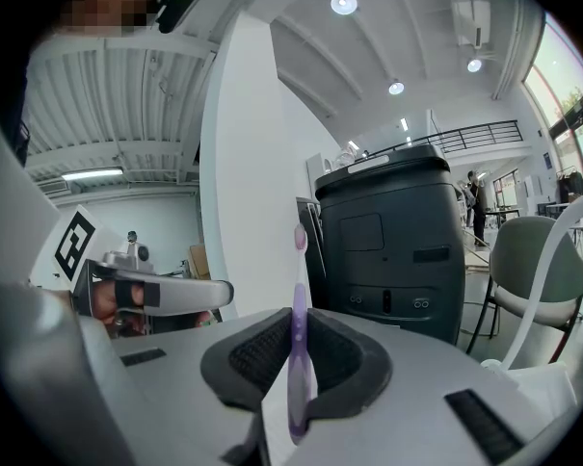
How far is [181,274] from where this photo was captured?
5.133 feet

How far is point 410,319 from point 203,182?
0.79 metres

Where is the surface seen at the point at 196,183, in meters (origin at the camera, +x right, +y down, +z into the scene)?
(-2.195, -1.139, 2.951)

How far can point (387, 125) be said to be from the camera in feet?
13.06

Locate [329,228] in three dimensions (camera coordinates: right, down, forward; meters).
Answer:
(0.151, -0.018, 0.572)

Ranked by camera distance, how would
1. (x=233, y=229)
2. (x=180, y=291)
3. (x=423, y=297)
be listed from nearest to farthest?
(x=180, y=291)
(x=233, y=229)
(x=423, y=297)

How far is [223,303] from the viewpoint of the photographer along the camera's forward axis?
120mm

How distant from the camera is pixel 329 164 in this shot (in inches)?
78.87

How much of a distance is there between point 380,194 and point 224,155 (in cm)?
45.8

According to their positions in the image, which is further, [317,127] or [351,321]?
[317,127]

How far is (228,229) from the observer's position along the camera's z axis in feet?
0.97

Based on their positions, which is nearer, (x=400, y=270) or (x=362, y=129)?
(x=400, y=270)

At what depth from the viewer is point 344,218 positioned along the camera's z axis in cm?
51.0

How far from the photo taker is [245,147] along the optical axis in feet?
1.10

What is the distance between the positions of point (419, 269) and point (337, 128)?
6255 mm

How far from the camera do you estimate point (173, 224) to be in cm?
291.3

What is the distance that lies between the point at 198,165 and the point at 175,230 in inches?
64.60

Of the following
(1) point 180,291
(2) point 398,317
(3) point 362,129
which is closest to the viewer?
(1) point 180,291

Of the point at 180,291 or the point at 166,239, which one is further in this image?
the point at 166,239

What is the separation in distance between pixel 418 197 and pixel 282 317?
484 millimetres

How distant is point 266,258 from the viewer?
1.155 ft

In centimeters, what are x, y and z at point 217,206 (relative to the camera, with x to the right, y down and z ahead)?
(-15.6, -5.6, 28.7)

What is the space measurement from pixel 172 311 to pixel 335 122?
21.018 ft
